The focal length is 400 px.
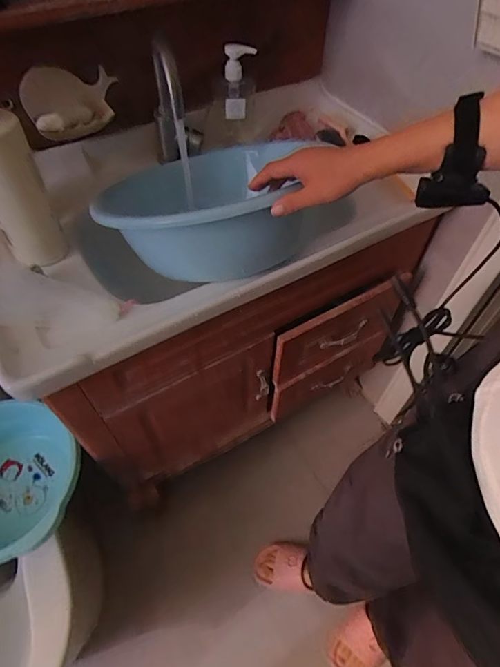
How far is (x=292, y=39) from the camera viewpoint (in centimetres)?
81.8

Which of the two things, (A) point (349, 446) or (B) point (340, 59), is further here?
(A) point (349, 446)

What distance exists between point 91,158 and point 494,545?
84.0cm

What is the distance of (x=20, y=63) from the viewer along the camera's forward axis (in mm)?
629

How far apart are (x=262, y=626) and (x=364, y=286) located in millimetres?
877

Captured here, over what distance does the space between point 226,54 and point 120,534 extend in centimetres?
113.0

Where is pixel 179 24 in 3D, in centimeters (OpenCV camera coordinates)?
(-11.0, -48.7, 63.3)

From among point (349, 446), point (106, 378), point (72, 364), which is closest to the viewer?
point (72, 364)

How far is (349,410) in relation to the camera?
1356mm

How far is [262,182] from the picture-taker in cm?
50.8

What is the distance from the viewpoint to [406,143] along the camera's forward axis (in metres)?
0.409

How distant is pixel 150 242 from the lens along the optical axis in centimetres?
52.8

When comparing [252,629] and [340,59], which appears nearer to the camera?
[340,59]

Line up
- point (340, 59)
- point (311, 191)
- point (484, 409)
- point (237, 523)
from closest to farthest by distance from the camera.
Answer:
point (484, 409) < point (311, 191) < point (340, 59) < point (237, 523)

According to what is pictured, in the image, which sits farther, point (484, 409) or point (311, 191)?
point (311, 191)

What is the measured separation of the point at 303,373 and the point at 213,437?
26.6 cm

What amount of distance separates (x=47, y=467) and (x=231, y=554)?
23.55 inches

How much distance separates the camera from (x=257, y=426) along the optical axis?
106.9cm

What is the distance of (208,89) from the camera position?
0.772m

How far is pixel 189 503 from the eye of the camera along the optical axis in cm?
116.6

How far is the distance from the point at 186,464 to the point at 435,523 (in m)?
0.735

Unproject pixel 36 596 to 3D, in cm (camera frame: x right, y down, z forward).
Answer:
(-49.9, 61.3, 93.8)

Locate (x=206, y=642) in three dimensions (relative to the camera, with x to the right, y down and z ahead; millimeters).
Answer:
(-110, 776, 1009)
